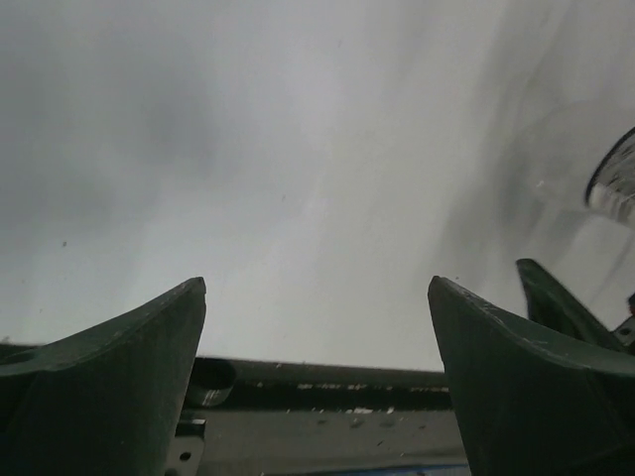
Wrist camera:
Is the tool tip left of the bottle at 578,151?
yes
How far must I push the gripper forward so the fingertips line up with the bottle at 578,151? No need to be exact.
The fingertips would come level with the bottle at 578,151 after a forward move of 5in.
